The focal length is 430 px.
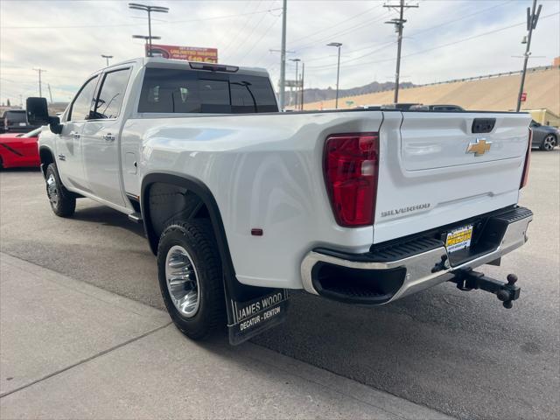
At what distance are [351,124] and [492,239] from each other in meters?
1.56

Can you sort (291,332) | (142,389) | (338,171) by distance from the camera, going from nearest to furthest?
(338,171) < (142,389) < (291,332)

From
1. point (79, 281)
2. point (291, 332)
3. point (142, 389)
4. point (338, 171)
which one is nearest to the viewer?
point (338, 171)

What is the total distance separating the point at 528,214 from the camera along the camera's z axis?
123 inches

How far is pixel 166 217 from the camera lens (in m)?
3.48

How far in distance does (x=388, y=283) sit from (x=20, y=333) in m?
2.69

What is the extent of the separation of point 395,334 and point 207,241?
1.59 meters

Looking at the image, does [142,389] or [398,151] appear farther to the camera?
[142,389]

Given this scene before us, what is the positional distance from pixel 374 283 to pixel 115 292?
2.66m

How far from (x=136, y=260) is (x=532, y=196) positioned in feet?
25.2

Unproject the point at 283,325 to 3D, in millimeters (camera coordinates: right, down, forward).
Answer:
(24, 905, 3348)

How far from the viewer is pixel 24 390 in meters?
2.51

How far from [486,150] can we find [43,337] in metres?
3.30

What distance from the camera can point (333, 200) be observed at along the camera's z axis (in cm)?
210

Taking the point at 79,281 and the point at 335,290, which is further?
the point at 79,281

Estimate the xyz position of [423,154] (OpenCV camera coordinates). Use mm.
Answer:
(756, -294, 2266)

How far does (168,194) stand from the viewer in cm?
338

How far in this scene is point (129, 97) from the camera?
4047 mm

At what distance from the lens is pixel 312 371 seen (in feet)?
9.00

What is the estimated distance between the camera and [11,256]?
484cm

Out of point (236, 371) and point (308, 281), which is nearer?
point (308, 281)

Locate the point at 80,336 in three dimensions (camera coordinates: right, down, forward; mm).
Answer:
(-1453, 923, 3129)

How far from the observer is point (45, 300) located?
371cm
